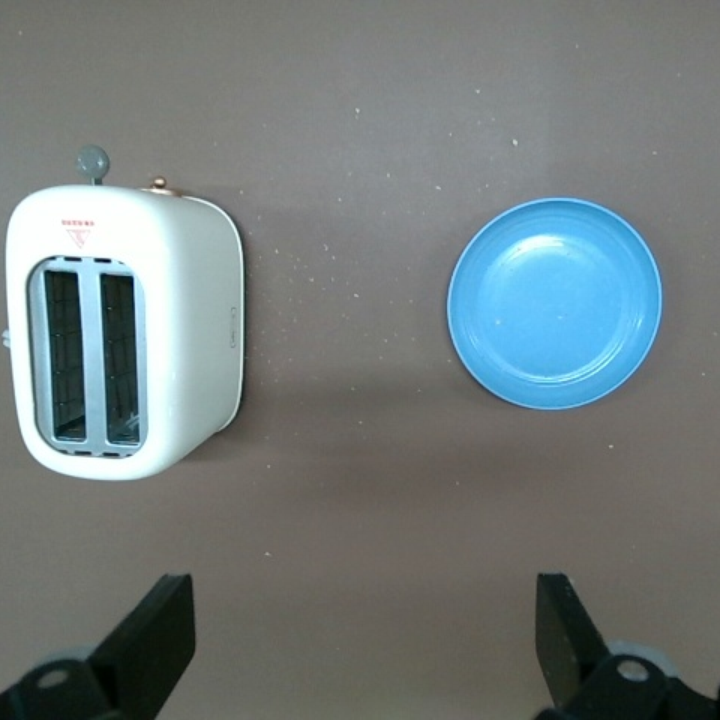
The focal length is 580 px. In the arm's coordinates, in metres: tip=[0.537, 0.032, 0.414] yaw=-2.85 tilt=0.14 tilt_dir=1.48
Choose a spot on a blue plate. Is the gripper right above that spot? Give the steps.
Blue plate: pixel (557, 285)
Spot straight below the gripper: (416, 336)
Gap right in the picture ≈ 0.136 m
Gap up in the picture ≈ 0.048 m
Picture right, in the arm's axes = (cos(yaw), sin(yaw)) = (cos(-2.85), sin(-2.85)) = (-0.958, -0.287)
Picture up, in the arm's axes = (-sin(yaw), cos(yaw)) = (0.287, -0.958)
Move = gap right * picture right + gap up * picture up = 0.136 * (-0.958, -0.287) + 0.048 * (0.287, -0.958) = (-0.117, -0.085) m
Goal = tip + move = (0.537, 0.032) + (-0.117, -0.085) = (0.420, -0.053) m
Distance to move = sqrt((-0.117)^2 + (-0.085)^2) = 0.145 m
Lined up (within 0.02 m)? 0.145 >= 0.02, so no
